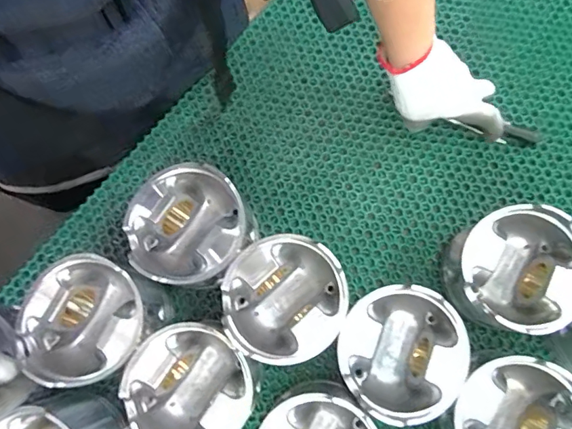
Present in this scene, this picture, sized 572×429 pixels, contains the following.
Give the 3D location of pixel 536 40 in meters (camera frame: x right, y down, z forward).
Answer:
(0.304, -0.211, 0.512)

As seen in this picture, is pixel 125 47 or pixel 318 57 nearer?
pixel 125 47

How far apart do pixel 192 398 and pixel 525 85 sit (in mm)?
501

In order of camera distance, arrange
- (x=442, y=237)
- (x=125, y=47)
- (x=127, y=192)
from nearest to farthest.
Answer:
(x=125, y=47) → (x=442, y=237) → (x=127, y=192)

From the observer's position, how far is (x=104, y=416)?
42.8cm

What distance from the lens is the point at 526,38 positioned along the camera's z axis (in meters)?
0.513

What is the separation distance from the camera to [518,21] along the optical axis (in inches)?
20.37

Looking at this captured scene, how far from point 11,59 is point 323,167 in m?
0.306

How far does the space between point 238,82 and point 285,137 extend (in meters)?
0.093

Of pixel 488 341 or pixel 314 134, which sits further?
pixel 314 134

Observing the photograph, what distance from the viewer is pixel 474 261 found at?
384 millimetres

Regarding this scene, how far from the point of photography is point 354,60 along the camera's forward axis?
52.4cm

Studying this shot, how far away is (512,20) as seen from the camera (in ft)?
1.699

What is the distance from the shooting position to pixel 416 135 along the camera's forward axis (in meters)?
0.499

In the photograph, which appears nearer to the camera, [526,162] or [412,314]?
[412,314]

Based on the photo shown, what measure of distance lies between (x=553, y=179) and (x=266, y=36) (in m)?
0.377

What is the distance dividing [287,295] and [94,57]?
26.5 centimetres

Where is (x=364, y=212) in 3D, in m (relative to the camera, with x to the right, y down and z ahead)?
(0.089, -0.002, 0.489)

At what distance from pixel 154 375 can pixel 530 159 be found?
1.477ft

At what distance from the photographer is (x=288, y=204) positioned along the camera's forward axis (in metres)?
0.498

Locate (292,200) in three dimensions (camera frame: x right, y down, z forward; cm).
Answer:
(0.8, -1.5, 49.9)

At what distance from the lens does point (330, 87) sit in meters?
0.521

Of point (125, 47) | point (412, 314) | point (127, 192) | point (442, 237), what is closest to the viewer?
point (125, 47)
